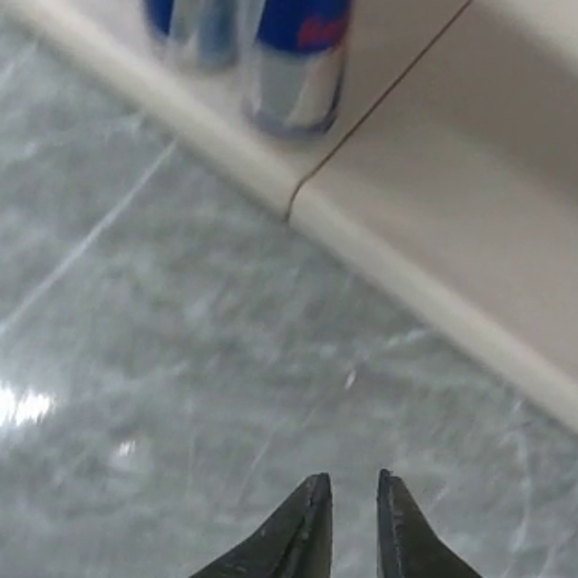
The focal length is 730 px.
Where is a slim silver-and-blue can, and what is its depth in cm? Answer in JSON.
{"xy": [292, 2], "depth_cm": 29.0}
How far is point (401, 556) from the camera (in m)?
0.098
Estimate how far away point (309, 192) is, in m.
0.377
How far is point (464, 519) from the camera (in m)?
0.373
